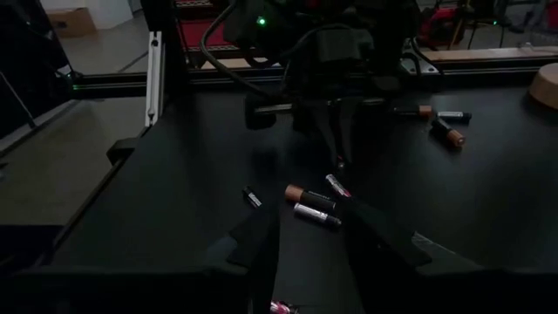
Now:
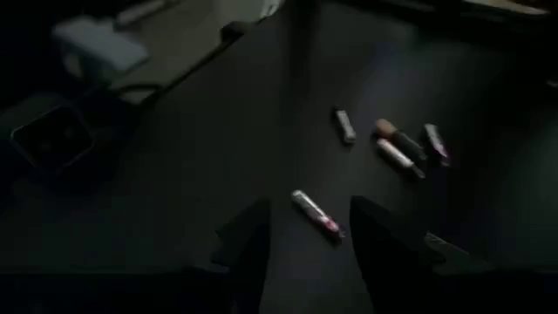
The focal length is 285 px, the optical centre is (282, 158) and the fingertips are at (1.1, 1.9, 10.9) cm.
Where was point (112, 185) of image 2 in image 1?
out of view
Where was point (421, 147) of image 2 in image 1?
[328, 198]
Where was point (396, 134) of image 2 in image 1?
[303, 194]
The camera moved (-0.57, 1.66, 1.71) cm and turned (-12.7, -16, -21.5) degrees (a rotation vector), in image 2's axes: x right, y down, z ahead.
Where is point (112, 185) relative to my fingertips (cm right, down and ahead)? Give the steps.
Same point in image 1: out of view, so can't triangulate
Depth ~ 21.4 cm
Right of the camera = (x - centre x) * depth / focal length = (112 - 282) * 21.4 / 285 = -12.8 cm
Down from the camera = (y - centre y) * depth / focal length = (185 - 158) * 21.4 / 285 = 2.0 cm
Offset = (right, down, depth) - fingertips = (-12.8, 2.0, 21.4) - (1.1, 1.9, 10.9) = (-13.9, 0.1, 10.5) cm
Between the fingers? no
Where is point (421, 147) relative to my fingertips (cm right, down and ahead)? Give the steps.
Same point in image 1: (328, 198)
Lens distortion: small
Corrected for the turn = (328, 198) rotated by (12.7, 16, 21.5) degrees = (405, 167)
Disparity in y = 167 - 147 = 20 px
Pixels from centre = 167 - 158 = 9 px
Depth = (focal length * move down - pixels from centre * move ahead) / disparity = (285 * 1.66 - 9 * 1.71) / 20 = (473.1 - 15.39) / 20 = 457.71 / 20 = 22.9 cm
Right of the camera = (x - centre x) * depth / focal length = (421 - 282) * 22.9 / 285 = 11.2 cm
Down from the camera = (y - centre y) * depth / focal length = (147 - 158) * 22.9 / 285 = -0.9 cm
Offset = (right, down, depth) - fingertips = (11.2, -0.9, 22.9) - (1.1, 1.9, 10.9) = (10.1, -2.8, 12.0) cm
Between the fingers? no
